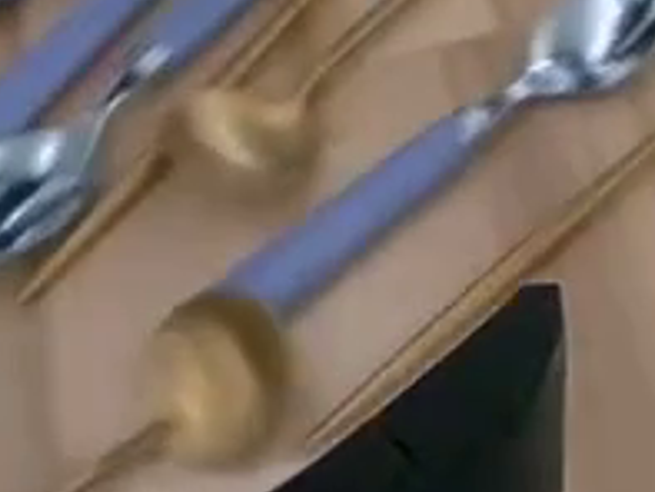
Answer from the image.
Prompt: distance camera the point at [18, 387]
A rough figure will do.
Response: 28 centimeters.

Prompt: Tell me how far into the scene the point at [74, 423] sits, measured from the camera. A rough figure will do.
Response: 28 centimeters.

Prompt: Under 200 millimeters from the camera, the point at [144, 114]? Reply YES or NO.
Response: NO.

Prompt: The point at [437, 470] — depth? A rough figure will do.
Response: 7 centimeters.

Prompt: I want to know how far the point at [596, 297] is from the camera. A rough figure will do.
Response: 27 centimeters.

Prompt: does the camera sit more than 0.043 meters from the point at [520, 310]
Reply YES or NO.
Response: YES.

